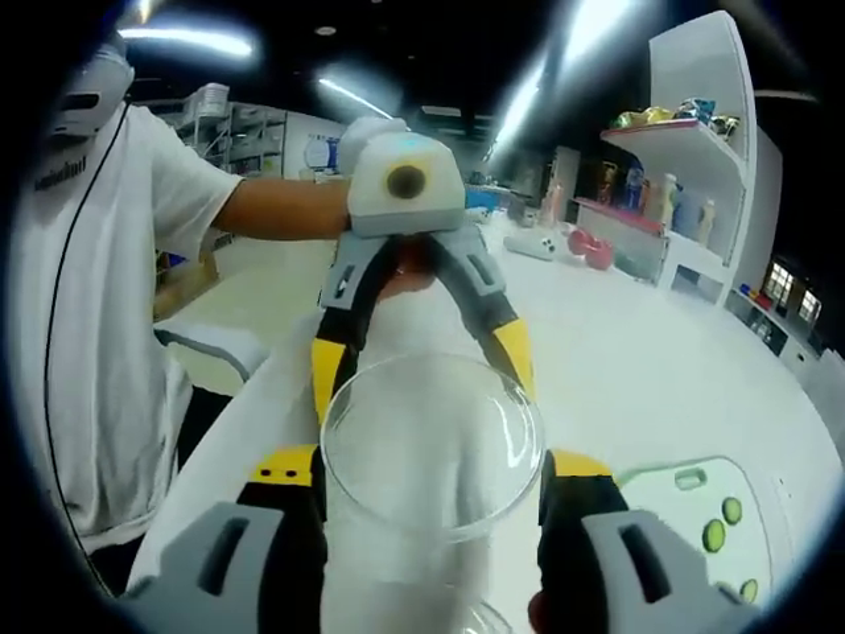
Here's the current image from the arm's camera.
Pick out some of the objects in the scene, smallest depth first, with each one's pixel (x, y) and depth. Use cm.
- white chair: [240, 349], 33.7 cm
- red apple: [580, 241], 57.8 cm
- red apple: [601, 258], 58.2 cm
- white shelf: [630, 218], 69.6 cm
- white shelf: [244, 116], 281.4 cm
- white shelf: [258, 149], 330.0 cm

